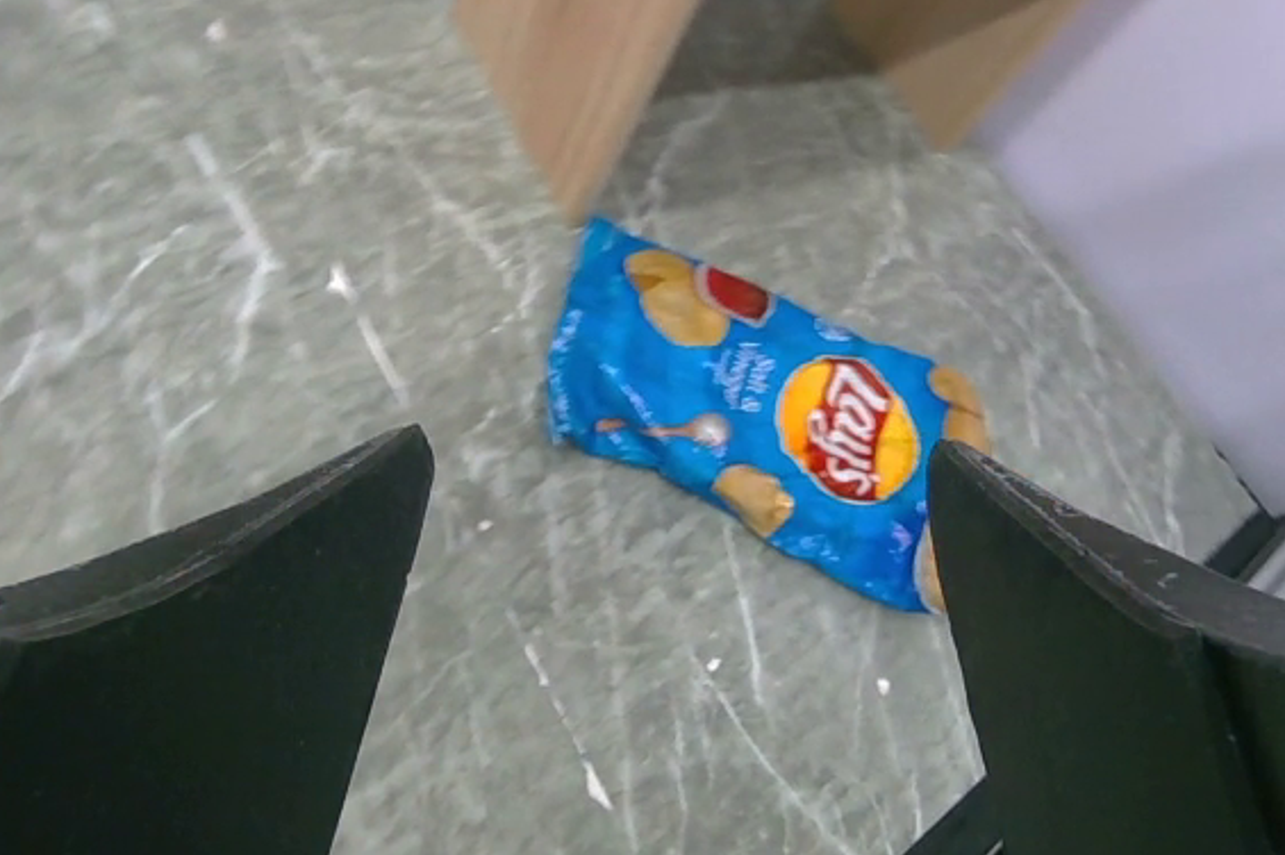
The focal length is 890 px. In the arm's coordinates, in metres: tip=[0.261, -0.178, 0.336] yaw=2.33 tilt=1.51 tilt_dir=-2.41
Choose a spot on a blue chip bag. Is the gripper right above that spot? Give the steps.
Blue chip bag: pixel (690, 374)
Spot straight below the gripper: (402, 777)
Gap right in the image ≈ 0.112 m
Gap up in the image ≈ 0.219 m
Image right, in the arm's axes = (cos(yaw), sin(yaw)) = (cos(2.33), sin(2.33)) = (-0.688, 0.725)
Image up, in the arm's axes = (-sin(yaw), cos(yaw)) = (-0.725, -0.688)
Move = gap right · image right + gap up · image up = 0.112 · (-0.688, 0.725) + 0.219 · (-0.725, -0.688) = (-0.236, -0.069) m
Goal = tip + move = (0.261, -0.178) + (-0.236, -0.069) = (0.025, -0.247) m
Length of the move = √((-0.236)² + (-0.069)²) = 0.246 m
Lined up (within 0.02 m)? 0.246 ≥ 0.02, so no
